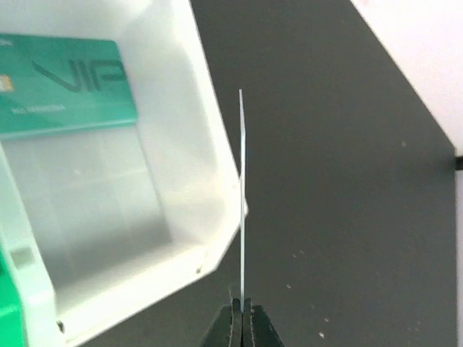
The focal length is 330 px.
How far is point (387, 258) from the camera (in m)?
0.50
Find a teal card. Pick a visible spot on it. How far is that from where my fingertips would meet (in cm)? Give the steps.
Where the fingertips would meet: at (241, 321), depth ≈ 9.6 cm
Teal card: at (46, 85), depth ≈ 19.0 cm
Ahead = object depth − fingertip depth = 19.0 − 9.6 = 9.4 cm
Right of the fingertips ≈ -11.2 cm
Down from the fingertips ≈ -10.3 cm
Distance = √(ahead² + right² + down²) = √(9.4² + (-11.2)² + (-10.3)²) = 17.9 cm
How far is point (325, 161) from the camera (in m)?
0.40
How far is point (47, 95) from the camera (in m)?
0.19
